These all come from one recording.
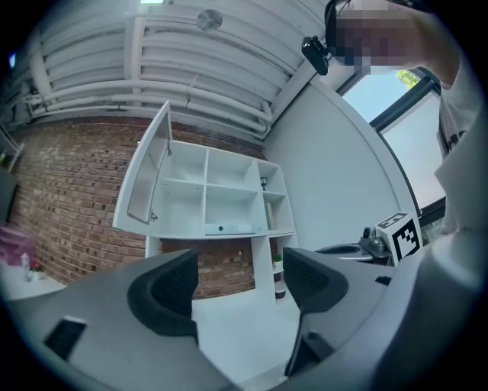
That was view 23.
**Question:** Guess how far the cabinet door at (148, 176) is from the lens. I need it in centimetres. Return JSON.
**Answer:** {"estimate_cm": 43.5}

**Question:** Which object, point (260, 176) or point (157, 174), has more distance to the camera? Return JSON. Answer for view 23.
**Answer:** {"estimate": "point (260, 176)"}

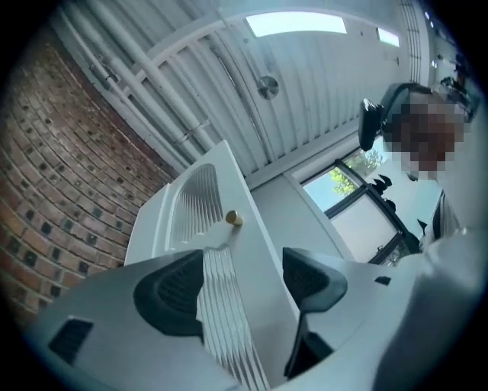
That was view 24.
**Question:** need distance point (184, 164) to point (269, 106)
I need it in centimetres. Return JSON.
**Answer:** {"estimate_cm": 124.3}

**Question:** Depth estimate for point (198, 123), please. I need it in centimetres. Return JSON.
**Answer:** {"estimate_cm": 89.3}

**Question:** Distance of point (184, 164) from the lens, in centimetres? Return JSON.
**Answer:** {"estimate_cm": 110.4}

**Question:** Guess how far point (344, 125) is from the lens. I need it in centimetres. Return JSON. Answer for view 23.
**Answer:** {"estimate_cm": 70.6}

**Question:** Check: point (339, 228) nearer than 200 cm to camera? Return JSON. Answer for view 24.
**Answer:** {"estimate": true}

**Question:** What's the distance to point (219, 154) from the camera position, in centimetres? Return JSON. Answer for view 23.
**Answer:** {"estimate_cm": 92.8}

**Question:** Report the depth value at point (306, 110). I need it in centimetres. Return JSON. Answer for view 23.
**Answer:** {"estimate_cm": 105.7}

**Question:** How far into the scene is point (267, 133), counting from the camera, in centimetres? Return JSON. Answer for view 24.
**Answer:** {"estimate_cm": 151.5}

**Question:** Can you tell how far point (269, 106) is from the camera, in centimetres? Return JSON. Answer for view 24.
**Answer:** {"estimate_cm": 125.9}

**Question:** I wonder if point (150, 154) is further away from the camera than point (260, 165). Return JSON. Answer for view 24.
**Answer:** {"estimate": false}

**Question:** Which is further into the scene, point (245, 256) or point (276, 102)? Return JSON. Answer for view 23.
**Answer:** {"estimate": "point (276, 102)"}

